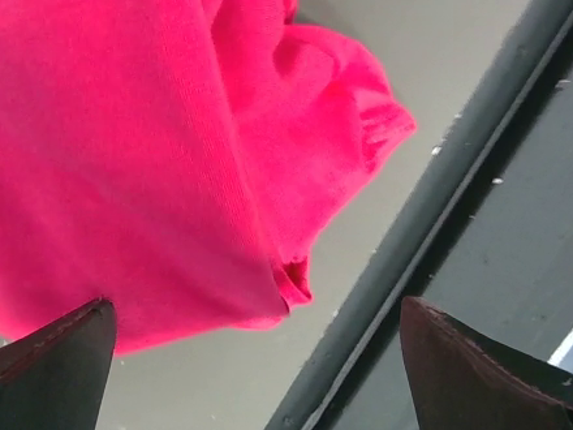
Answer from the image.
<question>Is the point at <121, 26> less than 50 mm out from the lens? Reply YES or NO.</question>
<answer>NO.</answer>
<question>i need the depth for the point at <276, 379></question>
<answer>268 mm.</answer>
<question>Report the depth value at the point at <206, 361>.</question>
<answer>249 mm.</answer>
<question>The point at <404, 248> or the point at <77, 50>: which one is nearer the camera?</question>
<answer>The point at <77, 50>.</answer>
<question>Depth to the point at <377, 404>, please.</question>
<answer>296 mm.</answer>
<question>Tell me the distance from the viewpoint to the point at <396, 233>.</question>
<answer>262 mm.</answer>
